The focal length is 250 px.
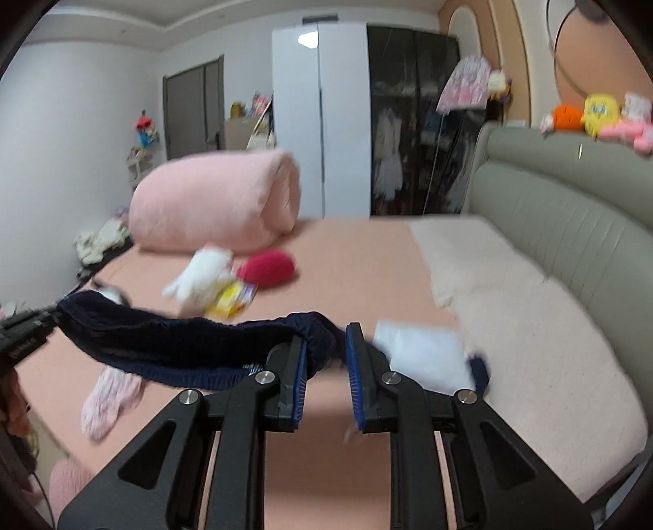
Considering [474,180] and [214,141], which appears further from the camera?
[214,141]

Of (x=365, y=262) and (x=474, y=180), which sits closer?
(x=365, y=262)

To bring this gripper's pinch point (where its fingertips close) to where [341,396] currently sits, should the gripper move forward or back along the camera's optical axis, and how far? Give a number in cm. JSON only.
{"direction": "forward", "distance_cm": 33.2}

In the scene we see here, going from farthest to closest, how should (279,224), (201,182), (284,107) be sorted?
(284,107)
(279,224)
(201,182)

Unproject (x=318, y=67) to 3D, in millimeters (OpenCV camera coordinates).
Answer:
(-61, -1615, 1561)

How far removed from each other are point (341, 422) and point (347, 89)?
2.11 metres

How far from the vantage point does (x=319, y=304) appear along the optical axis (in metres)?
0.73

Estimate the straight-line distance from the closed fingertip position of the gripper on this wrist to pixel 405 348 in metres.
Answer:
0.36

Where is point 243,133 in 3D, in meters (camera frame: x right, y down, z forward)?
(-0.773, -1.252, 2.034)

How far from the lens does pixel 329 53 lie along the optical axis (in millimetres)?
1495

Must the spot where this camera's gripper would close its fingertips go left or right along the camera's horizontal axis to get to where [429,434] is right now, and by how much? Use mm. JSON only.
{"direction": "right", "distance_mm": 27}

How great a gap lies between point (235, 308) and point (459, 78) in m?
1.92

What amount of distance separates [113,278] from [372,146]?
201.9 centimetres

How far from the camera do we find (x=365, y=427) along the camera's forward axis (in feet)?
0.22

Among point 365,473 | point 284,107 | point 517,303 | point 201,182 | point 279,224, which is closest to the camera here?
point 365,473

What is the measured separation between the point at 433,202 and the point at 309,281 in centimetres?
171.2

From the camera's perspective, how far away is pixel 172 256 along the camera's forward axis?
105.6 centimetres

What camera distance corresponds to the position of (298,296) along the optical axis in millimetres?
774

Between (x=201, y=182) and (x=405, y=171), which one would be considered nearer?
(x=201, y=182)

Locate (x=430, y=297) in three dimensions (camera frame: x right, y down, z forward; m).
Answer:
(0.324, 0.091, 0.736)

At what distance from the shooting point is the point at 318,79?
5.280 feet

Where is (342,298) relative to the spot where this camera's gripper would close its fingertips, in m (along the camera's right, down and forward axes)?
(0.047, 0.055, 0.628)

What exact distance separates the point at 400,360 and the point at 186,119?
10.301 ft

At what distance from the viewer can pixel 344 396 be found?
463 millimetres

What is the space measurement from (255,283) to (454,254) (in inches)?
28.71

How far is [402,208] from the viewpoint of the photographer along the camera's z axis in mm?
2132

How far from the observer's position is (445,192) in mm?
2013
